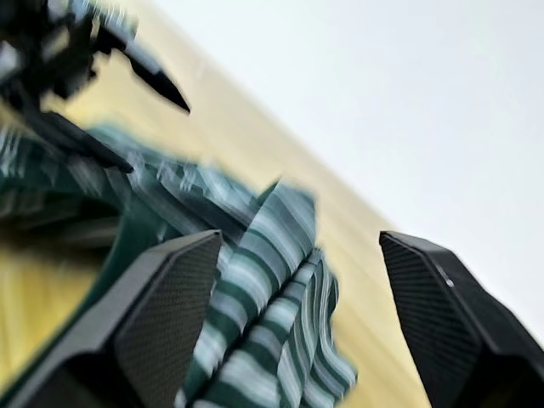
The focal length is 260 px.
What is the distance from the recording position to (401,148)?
0.639 meters

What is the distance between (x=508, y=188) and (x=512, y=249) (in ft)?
0.415

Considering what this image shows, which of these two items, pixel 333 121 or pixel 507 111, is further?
pixel 333 121

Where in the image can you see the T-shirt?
(273,273)

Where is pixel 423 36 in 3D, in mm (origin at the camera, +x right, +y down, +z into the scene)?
(331, -416, 582)

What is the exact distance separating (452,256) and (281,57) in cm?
80.6

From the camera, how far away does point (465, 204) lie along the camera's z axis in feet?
1.880

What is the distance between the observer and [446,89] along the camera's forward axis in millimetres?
575

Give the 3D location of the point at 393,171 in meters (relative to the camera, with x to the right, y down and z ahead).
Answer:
(0.294, -0.122, 0.654)

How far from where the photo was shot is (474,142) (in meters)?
0.556

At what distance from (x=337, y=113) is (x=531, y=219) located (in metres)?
0.490

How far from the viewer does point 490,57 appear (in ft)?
1.718

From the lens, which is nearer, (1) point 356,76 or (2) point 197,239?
(2) point 197,239

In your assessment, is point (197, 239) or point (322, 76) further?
point (322, 76)

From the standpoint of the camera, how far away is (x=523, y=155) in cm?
51.1

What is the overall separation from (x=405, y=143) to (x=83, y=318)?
711mm

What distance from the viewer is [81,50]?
8.47 inches

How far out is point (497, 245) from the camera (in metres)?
0.544
